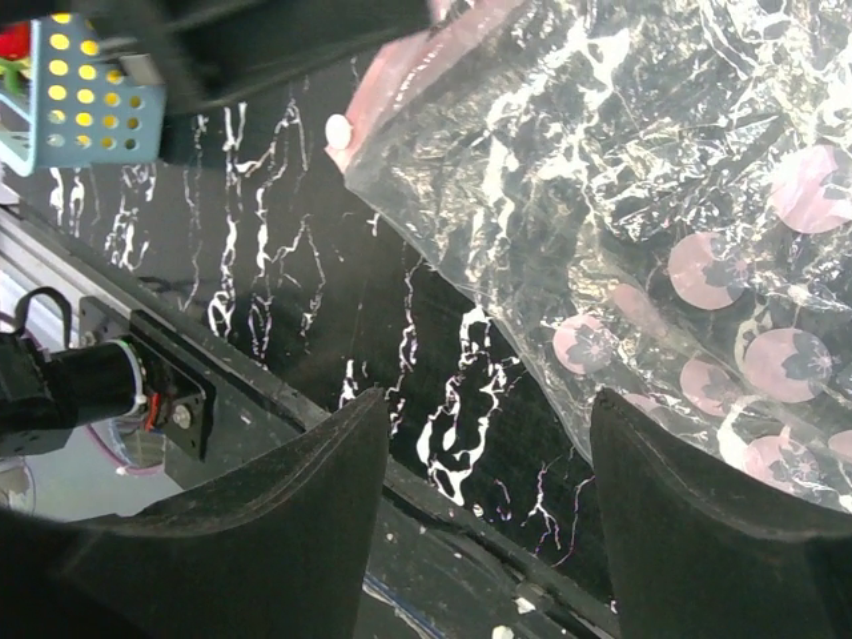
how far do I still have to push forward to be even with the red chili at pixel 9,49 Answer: The forward distance from the fingertips along the gripper's pointing direction to the red chili at pixel 9,49 is 31.0 cm.
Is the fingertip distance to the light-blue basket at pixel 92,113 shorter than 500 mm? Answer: yes
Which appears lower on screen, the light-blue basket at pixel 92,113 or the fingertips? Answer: In the photo, the fingertips appear lower than the light-blue basket at pixel 92,113.
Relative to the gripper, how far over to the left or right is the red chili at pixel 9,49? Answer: The side-to-side move that centers the gripper on the red chili at pixel 9,49 is 31.8 cm to the left.
